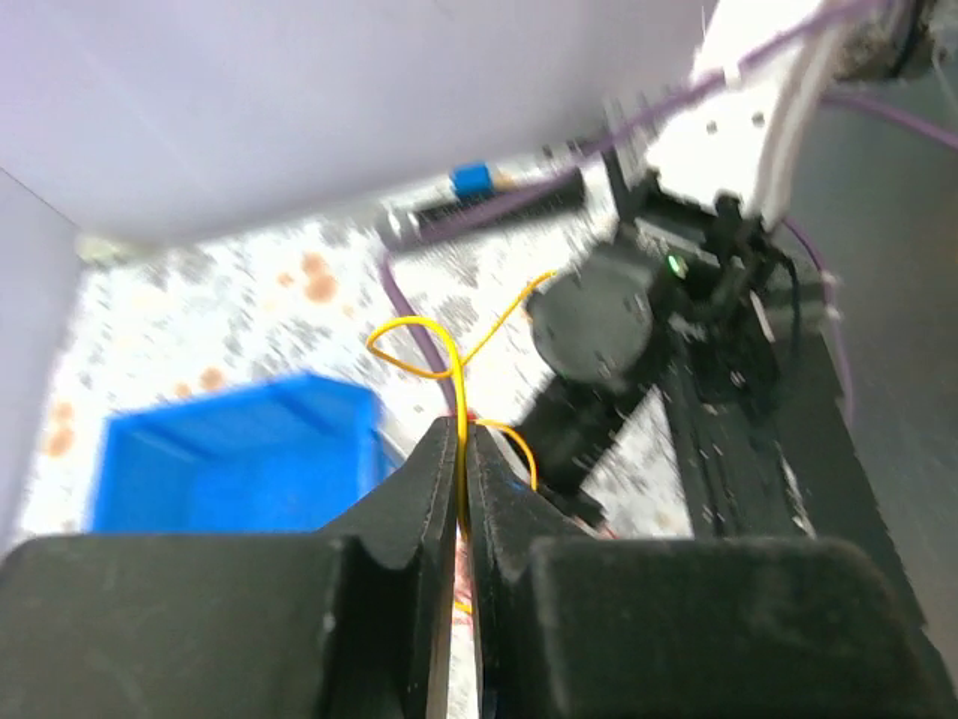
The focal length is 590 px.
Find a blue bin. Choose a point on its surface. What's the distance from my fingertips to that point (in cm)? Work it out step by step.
Where the fingertips would meet: pixel (461, 436), depth ≈ 14.9 cm
Blue bin: pixel (280, 456), depth ≈ 59.6 cm
Ahead = object depth − fingertip depth = 59.6 − 14.9 = 44.7 cm
Right of the fingertips ≈ -18.8 cm
Down from the fingertips ≈ 7.5 cm
Straight-line distance = √(ahead² + right² + down²) = √(44.7² + (-18.8)² + 7.5²) = 49.1 cm
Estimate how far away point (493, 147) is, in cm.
71.6
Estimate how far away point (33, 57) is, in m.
0.585
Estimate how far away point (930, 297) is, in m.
0.513
